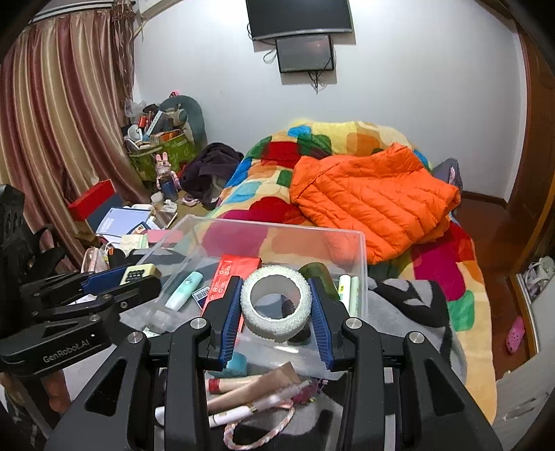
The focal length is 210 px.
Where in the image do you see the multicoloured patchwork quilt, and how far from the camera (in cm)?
(274, 163), 78.6 cm

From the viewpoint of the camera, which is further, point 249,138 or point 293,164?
point 249,138

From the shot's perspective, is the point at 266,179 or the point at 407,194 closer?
the point at 407,194

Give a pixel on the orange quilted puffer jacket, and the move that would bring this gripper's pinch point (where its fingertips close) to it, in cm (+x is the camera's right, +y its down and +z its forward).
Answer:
(374, 194), offset (24.3, -12.3, 34.0)

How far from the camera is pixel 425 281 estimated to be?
259 mm

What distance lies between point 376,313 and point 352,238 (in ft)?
0.320

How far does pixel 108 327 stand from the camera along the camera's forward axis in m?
0.087

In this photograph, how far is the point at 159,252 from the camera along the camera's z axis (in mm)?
257

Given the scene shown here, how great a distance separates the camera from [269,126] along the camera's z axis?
64.03 inches

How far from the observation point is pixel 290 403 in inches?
5.79

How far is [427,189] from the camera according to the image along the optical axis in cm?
41.6

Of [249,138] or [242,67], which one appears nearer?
[242,67]

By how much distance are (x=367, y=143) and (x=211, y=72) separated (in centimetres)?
149.0

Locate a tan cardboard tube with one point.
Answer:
(249, 390)

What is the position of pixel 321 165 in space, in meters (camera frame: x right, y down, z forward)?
(0.143, -0.191, 0.599)

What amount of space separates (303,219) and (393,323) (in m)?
0.367

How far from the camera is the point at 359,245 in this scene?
0.770 feet

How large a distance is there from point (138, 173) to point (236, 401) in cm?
208.4

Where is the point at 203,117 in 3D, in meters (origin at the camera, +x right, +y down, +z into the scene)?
(-0.620, -0.999, 1.644)

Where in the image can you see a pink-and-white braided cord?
(263, 433)

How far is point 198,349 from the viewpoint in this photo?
65 millimetres
